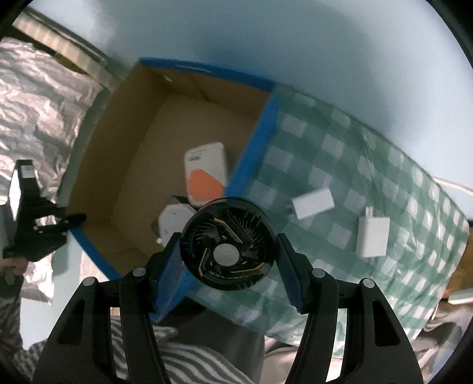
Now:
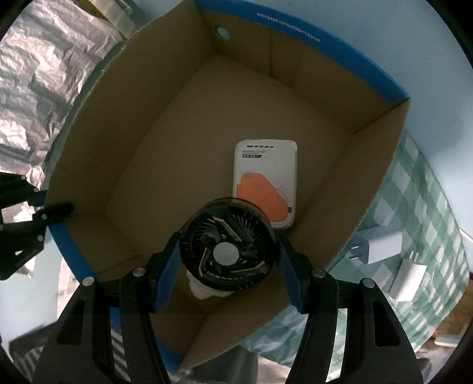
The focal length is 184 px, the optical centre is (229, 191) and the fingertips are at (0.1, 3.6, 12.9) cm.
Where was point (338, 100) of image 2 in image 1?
[244, 102]
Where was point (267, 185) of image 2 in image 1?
[206, 175]
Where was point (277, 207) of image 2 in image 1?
[215, 188]
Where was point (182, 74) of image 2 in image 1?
[149, 112]
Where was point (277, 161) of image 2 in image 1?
[211, 158]
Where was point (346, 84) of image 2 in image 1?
[239, 91]
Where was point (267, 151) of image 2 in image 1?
[203, 153]
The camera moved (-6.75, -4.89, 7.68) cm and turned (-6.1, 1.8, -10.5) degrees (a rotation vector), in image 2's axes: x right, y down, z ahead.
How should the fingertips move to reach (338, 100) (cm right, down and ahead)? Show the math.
Same point in image 1: (244, 102)
Lens distortion: too large to triangulate
Depth ≈ 14.2 cm
Right of the camera ≈ 10.9 cm
Down from the camera ≈ -9.1 cm
Offset = (right, down, depth) - fingertips = (10.9, -9.1, 14.2) - (0.1, 3.6, 12.9) = (10.8, -12.7, 1.3) cm
Would closing now pinch that exact spot? no
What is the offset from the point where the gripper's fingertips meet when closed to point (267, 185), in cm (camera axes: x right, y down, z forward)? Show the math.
Same point in image 1: (206, 175)
Lens distortion: small
With the camera's turn undone = (206, 175) rotated by (6.1, -1.8, 10.5) degrees = (205, 150)
Parallax in x = 205 - 267 = -62 px
Pixels from centre = 205 - 229 = -24 px
Depth = (focal length · move right - pixels from centre · move ahead) / parallax = (184 · (-6.75) - (-24) · 7.68) / (-62) = (-1242 - (-184.32)) / (-62) = -1057.68 / (-62) = 17.1 cm
Right of the camera = (x - centre x) · depth / focal length = (267 - 229) · 17.1 / 184 = 3.5 cm
Down from the camera = (y - centre y) · depth / focal length = (185 - 191) · 17.1 / 184 = -0.6 cm
Offset = (right, down, depth) - fingertips = (3.5, -0.6, 17.1) - (0.1, 3.6, 12.9) = (3.4, -4.2, 4.2) cm
Would closing now pinch that exact spot? no
